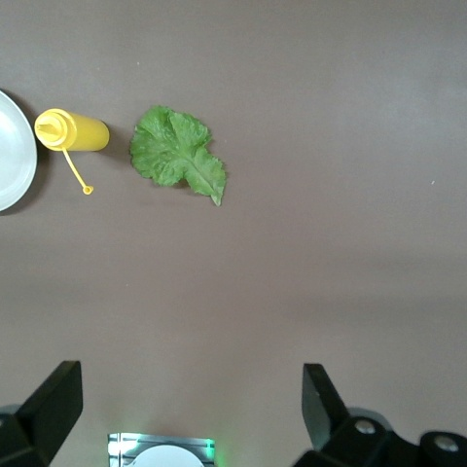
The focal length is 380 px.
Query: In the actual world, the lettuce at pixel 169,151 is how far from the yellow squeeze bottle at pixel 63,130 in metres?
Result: Roughly 0.171 m in a straight line.
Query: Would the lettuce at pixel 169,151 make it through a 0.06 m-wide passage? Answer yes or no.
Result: No.
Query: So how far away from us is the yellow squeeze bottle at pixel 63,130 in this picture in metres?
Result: Estimated at 0.427 m.
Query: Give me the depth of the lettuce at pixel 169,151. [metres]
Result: Roughly 0.563 m.
